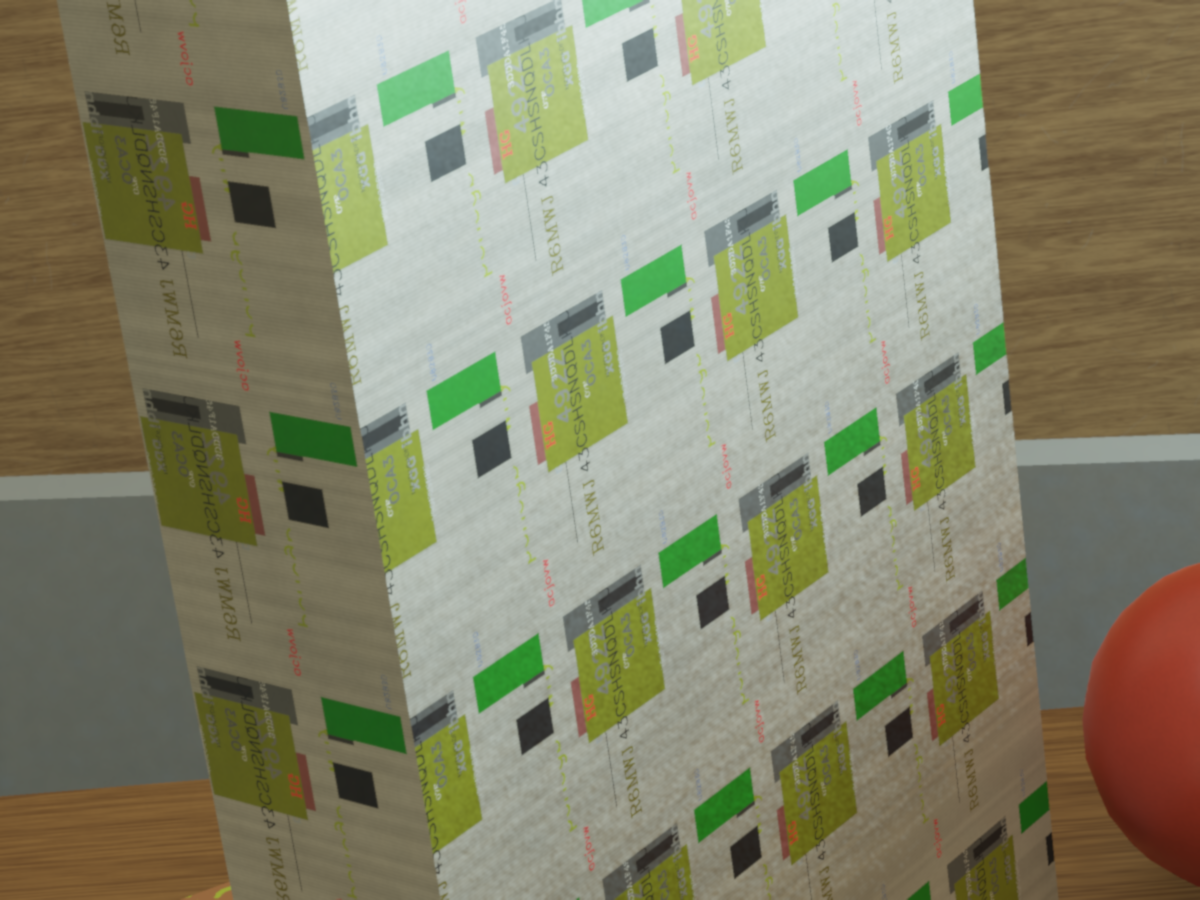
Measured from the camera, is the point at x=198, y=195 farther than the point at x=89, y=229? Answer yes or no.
no

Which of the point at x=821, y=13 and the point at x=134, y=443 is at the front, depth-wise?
The point at x=821, y=13, I think.

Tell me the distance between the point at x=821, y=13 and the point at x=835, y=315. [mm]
About 60 millimeters apart.

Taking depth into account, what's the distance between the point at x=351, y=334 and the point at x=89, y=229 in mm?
The distance is about 2620 millimeters.

